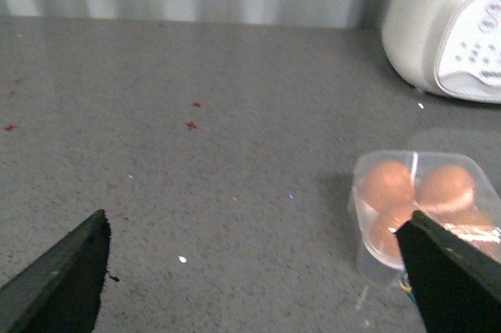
Q: Are my finger tips less than 12 cm off from the egg seen at [388, 185]?
A: no
